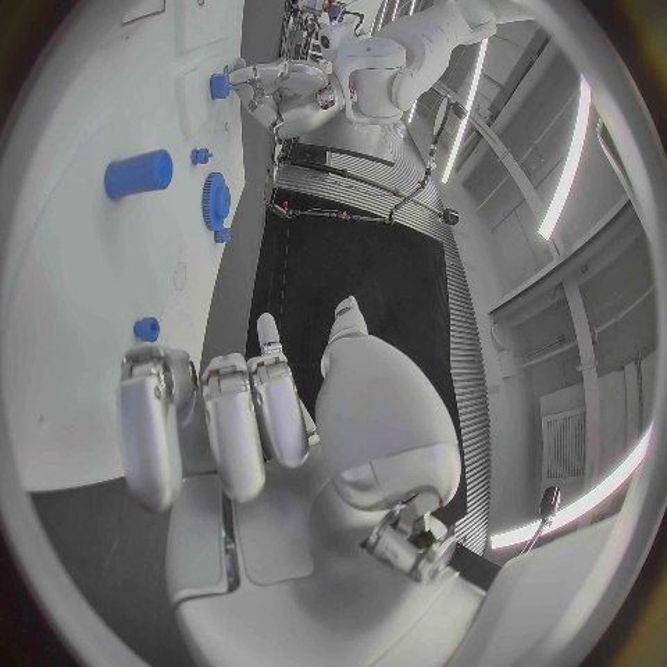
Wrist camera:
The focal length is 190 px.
The point at (256, 239) lies at roughly 53 cm from the camera.
The direct distance between the point at (236, 280) and the point at (303, 291) works out to 51 cm.
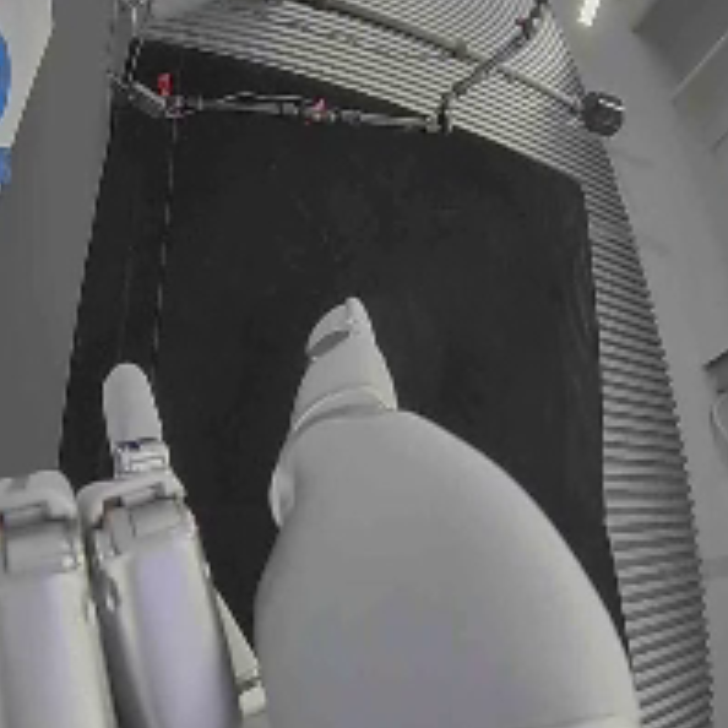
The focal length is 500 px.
The point at (571, 145) lies at roughly 140 cm from the camera.
The direct distance between the point at (468, 318) and the point at (571, 145) works out to 69 cm.
